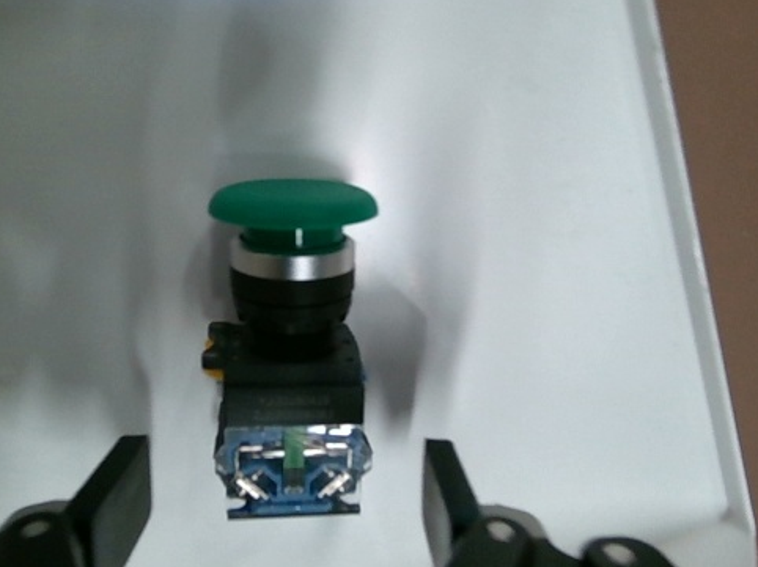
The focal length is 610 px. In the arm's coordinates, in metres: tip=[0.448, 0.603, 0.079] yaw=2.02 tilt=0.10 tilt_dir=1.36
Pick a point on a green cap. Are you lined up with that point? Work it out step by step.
Green cap: pixel (290, 217)
Spot straight below the gripper: (291, 465)
Offset right in the image ≈ 0.002 m
Offset up in the image ≈ 0.069 m
Image right, in the arm's axes = (cos(yaw), sin(yaw)) = (cos(2.02), sin(2.02)) = (-0.434, 0.901)
Image up, in the arm's axes = (-sin(yaw), cos(yaw)) = (-0.901, -0.434)
Move = offset right × image right + offset up × image up = 0.002 × (-0.434, 0.901) + 0.069 × (-0.901, -0.434) = (-0.063, -0.028) m
New position = tip + move = (0.448, 0.603) + (-0.063, -0.028) = (0.385, 0.575) m
Distance to move = √((-0.063)² + (-0.028)²) = 0.069 m
Lined up (within 0.02 m)? 0.069 ≥ 0.02, so no
